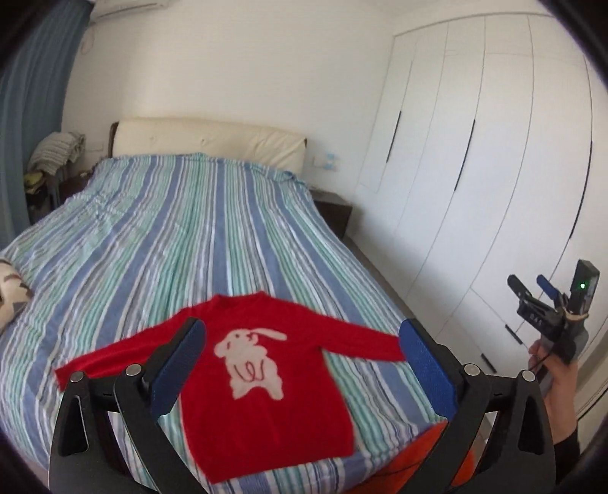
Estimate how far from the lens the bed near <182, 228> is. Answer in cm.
99.8
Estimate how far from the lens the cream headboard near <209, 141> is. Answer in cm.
151.0
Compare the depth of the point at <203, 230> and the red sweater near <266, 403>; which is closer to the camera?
red sweater near <266, 403>
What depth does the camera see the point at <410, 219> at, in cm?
152.1
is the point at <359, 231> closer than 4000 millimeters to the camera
Yes.
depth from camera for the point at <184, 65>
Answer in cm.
127.0
